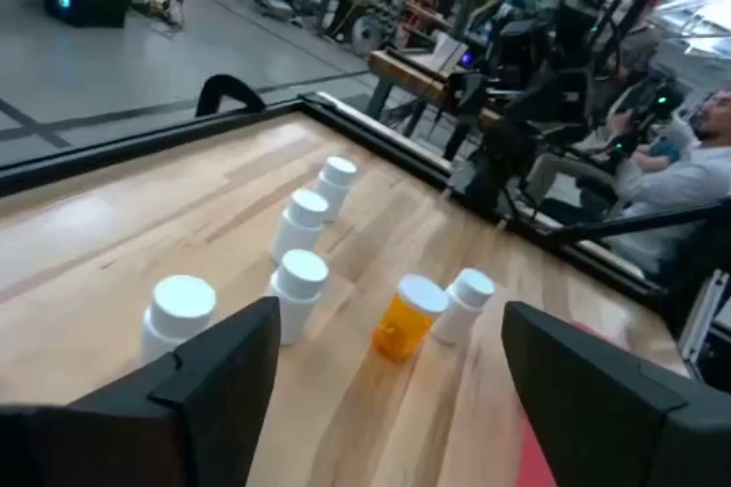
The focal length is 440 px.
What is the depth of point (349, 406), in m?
0.33
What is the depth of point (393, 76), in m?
1.75
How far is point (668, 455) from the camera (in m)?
0.06
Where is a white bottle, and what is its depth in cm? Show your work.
Pixel: (299, 276)
Edges: (270, 285), (312, 305)
Apparent size = sqrt((312 - 270)^2 + (305 - 285)^2) = 47 px
Actual size ≈ 3.5 cm
Depth = focal length * actual size / apparent size = 440 * 3.5 / 47 = 32.8 cm
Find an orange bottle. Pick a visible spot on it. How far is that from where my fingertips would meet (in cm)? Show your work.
Where the fingertips would meet: pixel (399, 324), depth ≈ 11.0 cm
Orange bottle: pixel (420, 299), depth ≈ 36.1 cm
Ahead = object depth - fingertip depth = 36.1 - 11.0 = 25.1 cm
Right of the fingertips ≈ 4.0 cm
Down from the fingertips ≈ 2.3 cm
Straight-line distance = sqrt(ahead^2 + right^2 + down^2) = sqrt(25.1^2 + 4.0^2 + 2.3^2) = 25.5 cm
